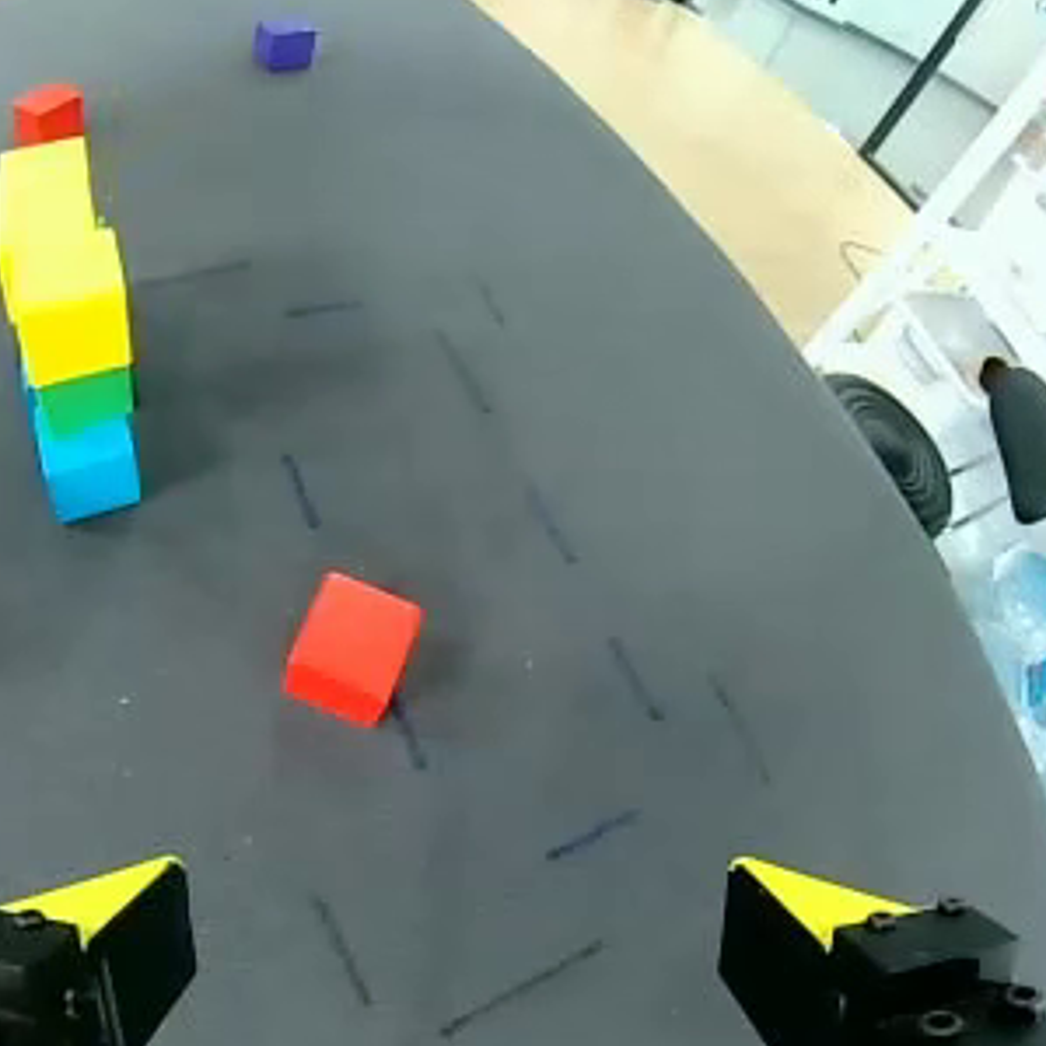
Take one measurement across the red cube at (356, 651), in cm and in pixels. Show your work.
Real size ≈ 3.0 cm
Opposite edges: (301, 628), (400, 670)
Size in the image = sqrt((400 - 301)^2 + (670 - 628)^2) = 108 px
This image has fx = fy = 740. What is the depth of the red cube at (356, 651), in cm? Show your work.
Depth = focal length * real size / size in the image = 740 * 3.0 / 108 = 20.6 cm
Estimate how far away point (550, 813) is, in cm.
23.0
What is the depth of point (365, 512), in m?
0.256
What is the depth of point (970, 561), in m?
1.008
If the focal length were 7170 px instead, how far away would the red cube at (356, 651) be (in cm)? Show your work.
Depth = focal length * real size / size in the image = 7170 * 3.0 / 108 = 199.2 cm
